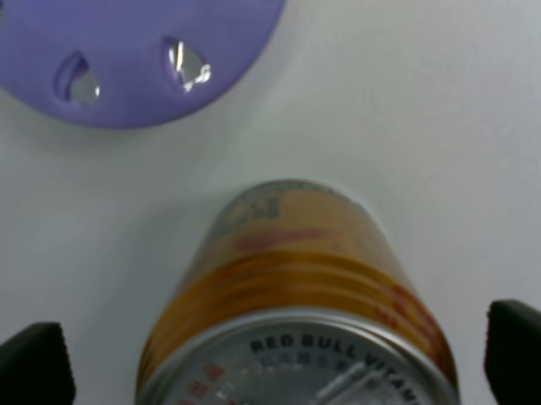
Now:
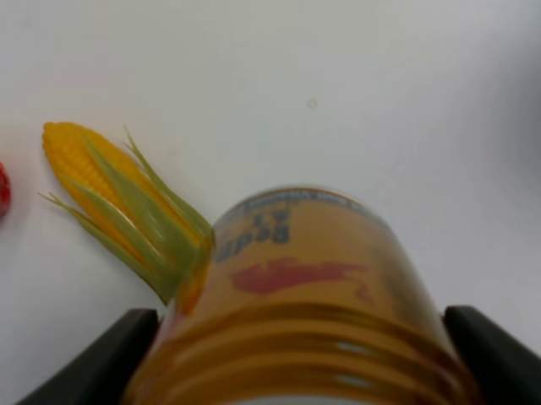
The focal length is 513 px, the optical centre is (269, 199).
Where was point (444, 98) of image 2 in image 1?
out of view
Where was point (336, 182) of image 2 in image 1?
out of view
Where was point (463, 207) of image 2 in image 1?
out of view
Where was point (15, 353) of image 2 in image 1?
out of view
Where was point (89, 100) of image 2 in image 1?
out of view
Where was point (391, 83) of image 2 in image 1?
out of view
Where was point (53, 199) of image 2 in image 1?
out of view
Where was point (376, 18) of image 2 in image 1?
out of view
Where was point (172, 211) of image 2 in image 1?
out of view
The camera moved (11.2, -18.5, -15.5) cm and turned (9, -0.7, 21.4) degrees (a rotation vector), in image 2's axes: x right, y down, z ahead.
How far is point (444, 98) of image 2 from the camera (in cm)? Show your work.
Same point in image 1: out of view, so can't triangulate
Depth ≈ 28.8 cm
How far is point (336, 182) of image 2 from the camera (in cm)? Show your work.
Same point in image 1: out of view, so can't triangulate
Depth ≈ 29.3 cm
